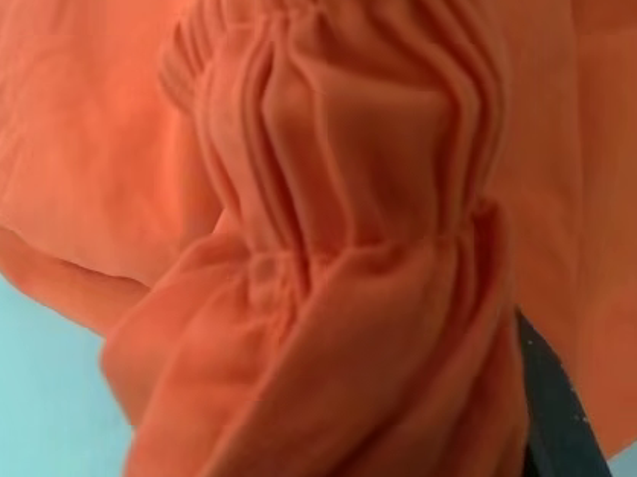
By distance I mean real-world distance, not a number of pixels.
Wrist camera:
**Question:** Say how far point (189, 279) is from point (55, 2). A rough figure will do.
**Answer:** The straight-line distance between point (189, 279) and point (55, 2) is 10cm.

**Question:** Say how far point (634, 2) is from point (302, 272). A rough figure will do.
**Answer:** The straight-line distance between point (634, 2) and point (302, 272) is 10cm.

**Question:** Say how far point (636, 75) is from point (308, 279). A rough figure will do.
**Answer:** The straight-line distance between point (636, 75) and point (308, 279) is 10cm.

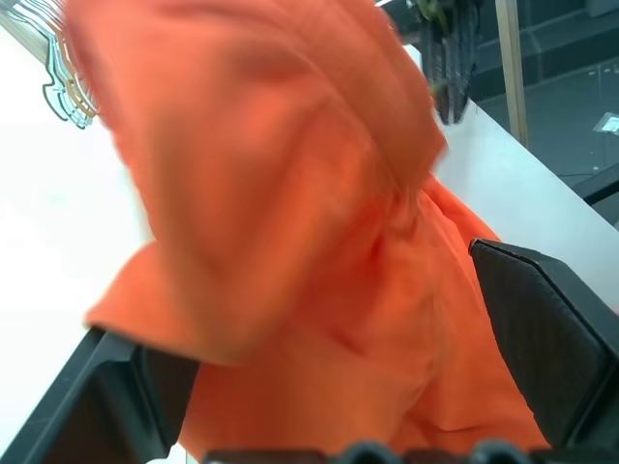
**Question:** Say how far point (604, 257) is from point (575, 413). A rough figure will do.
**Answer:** The straight-line distance between point (604, 257) and point (575, 413) is 26cm.

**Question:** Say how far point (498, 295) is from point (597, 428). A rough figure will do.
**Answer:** The straight-line distance between point (498, 295) and point (597, 428) is 3cm.

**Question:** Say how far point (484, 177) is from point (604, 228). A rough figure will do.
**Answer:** The straight-line distance between point (484, 177) and point (604, 228) is 11cm.

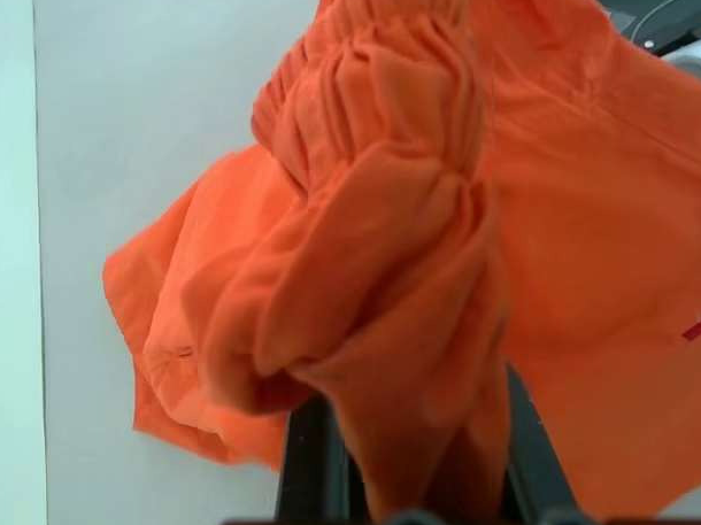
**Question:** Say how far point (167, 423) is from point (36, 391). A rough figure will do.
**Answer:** The straight-line distance between point (167, 423) and point (36, 391) is 12cm.

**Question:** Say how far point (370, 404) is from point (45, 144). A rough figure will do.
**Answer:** The straight-line distance between point (370, 404) and point (45, 144) is 42cm.

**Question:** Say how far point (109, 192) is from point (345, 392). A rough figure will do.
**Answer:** The straight-line distance between point (109, 192) and point (345, 392) is 33cm.

